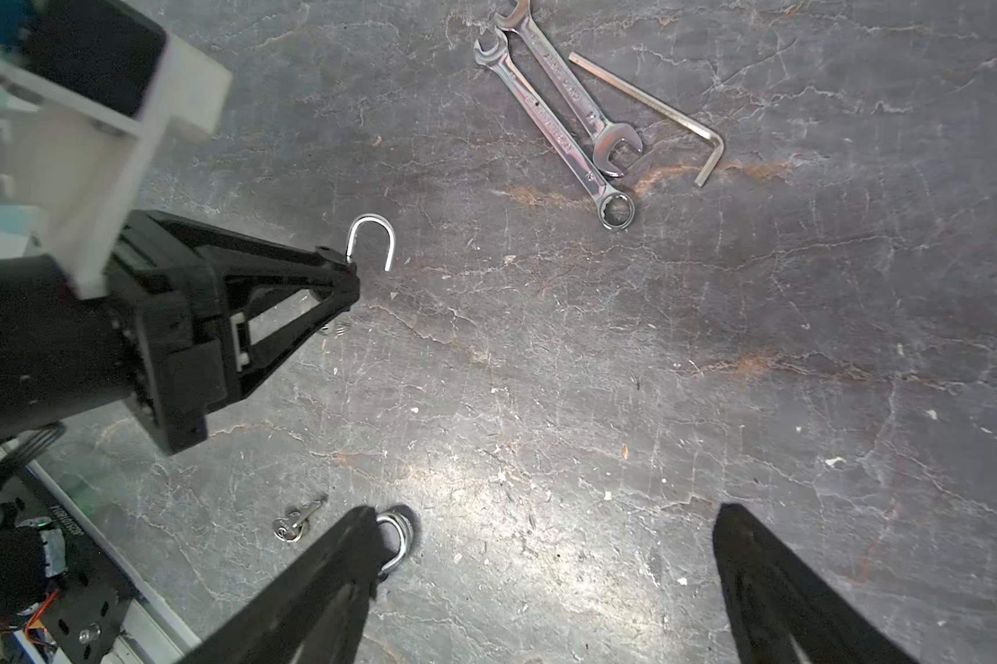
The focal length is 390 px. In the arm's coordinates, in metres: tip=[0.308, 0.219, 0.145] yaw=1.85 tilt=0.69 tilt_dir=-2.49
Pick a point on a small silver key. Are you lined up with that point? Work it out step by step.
Small silver key: pixel (288, 526)
Where the gripper would land if it went straight down: (610, 447)
Offset right in the image ≈ -0.226 m
Offset up in the image ≈ -0.059 m
Image right, in the arm's axes = (cos(yaw), sin(yaw)) = (cos(1.85), sin(1.85)) = (-0.276, 0.961)
Image up, in the arm's axes = (-sin(yaw), cos(yaw)) = (-0.961, -0.276)
Move = offset right * image right + offset up * image up = -0.226 * (-0.276, 0.961) + (-0.059) * (-0.961, -0.276) = (0.119, -0.201) m
New position = tip + move = (0.308, 0.219) + (0.119, -0.201) = (0.427, 0.018) m
Length of the move = sqrt(0.119^2 + (-0.201)^2) = 0.234 m
Lined up (within 0.02 m)? 0.234 >= 0.02, so no
